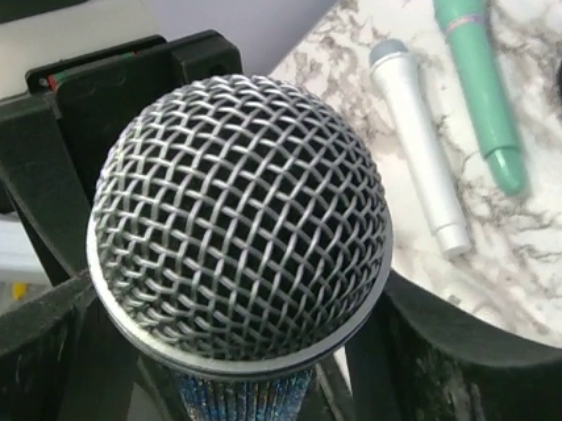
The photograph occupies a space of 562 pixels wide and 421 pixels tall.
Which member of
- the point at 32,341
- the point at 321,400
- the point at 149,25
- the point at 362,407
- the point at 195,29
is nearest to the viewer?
the point at 32,341

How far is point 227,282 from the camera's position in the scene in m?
0.082

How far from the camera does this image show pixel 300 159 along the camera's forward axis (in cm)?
8.3

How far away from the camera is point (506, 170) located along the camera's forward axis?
428 millimetres

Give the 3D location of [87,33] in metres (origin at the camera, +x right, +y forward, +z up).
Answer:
(-0.064, 0.164, 0.058)

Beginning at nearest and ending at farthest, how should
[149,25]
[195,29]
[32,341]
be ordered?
[32,341]
[149,25]
[195,29]

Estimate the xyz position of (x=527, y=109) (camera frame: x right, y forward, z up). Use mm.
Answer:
(216, 454, 89)

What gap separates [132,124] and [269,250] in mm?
35

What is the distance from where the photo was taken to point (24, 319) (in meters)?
0.087

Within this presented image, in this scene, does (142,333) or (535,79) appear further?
(535,79)

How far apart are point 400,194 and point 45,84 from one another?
403 millimetres

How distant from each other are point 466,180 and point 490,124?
5.7cm

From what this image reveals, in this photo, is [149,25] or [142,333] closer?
[142,333]

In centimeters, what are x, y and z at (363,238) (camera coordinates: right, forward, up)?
(1.4, 8.9, -0.5)

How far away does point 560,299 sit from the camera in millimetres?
397

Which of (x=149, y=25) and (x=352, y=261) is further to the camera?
(x=149, y=25)

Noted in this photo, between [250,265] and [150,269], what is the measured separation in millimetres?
17

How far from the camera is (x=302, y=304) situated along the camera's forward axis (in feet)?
0.277

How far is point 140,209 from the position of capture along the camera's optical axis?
8.5 centimetres

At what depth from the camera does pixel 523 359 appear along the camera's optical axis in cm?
6.3

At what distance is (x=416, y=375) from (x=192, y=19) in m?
0.648

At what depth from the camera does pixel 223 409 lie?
115mm
